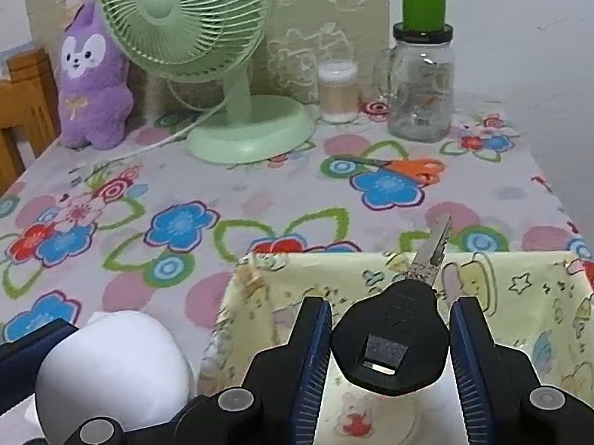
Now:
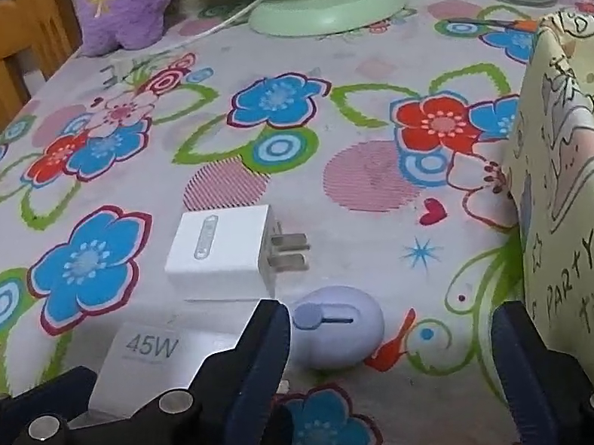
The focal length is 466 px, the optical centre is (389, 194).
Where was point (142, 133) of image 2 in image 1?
[89, 235]
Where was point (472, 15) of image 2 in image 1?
[357, 152]
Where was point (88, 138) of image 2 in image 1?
[54, 230]
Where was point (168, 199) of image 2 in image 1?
[93, 295]
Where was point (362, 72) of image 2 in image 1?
[246, 208]
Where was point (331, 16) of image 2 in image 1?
[247, 146]
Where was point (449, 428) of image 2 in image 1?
out of view
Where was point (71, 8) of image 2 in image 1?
[55, 102]
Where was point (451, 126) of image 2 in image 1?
hidden
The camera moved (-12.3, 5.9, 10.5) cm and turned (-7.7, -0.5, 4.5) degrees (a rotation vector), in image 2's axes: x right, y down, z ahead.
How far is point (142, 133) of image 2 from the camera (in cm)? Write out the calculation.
Match in image 1: (89, 235)
Lens distortion: too large to triangulate
Depth by eye ≈ 31.9 cm
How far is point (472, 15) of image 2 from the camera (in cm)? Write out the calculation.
Match in image 1: (357, 152)
Lens distortion: too large to triangulate
Depth by eye ≈ 44.3 cm
